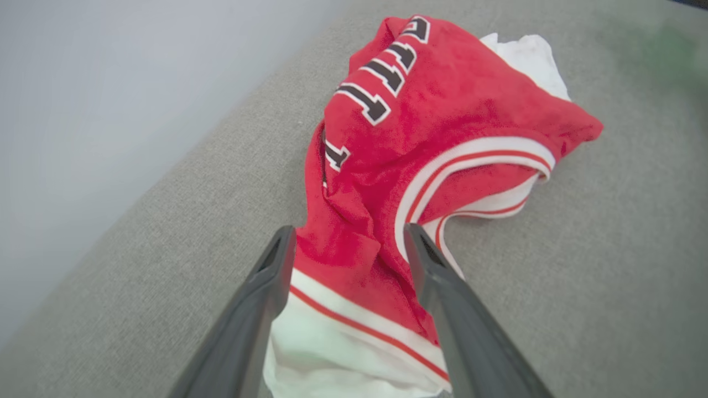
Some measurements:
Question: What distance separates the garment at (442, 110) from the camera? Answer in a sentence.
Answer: The garment at (442, 110) lies at roughly 17.2 centimetres from the camera.

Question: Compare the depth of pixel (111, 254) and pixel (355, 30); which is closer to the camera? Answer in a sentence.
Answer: Of pixel (111, 254) and pixel (355, 30), the shallower in depth is pixel (111, 254).

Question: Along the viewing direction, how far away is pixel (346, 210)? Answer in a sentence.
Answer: The distance from the camera to pixel (346, 210) is 16.8 centimetres.

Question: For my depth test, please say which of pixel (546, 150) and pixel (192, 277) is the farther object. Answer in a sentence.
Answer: Of pixel (546, 150) and pixel (192, 277), the more remote from the camera is pixel (192, 277).

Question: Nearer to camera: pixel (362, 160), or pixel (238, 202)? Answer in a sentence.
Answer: Pixel (362, 160) and pixel (238, 202) differ in depth, and the closer of them is pixel (362, 160).

